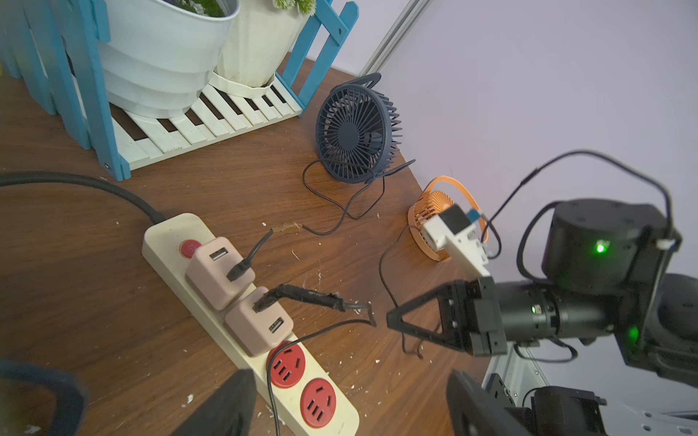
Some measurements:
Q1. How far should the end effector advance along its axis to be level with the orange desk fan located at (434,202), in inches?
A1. 15.8 inches

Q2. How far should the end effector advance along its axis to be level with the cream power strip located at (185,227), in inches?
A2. 5.4 inches

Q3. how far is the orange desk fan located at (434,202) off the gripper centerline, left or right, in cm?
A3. 17.2 centimetres right

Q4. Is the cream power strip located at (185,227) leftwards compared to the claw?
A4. yes

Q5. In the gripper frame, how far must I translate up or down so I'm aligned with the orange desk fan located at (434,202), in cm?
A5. 7.9 centimetres down

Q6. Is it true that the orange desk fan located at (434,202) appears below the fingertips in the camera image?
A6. no

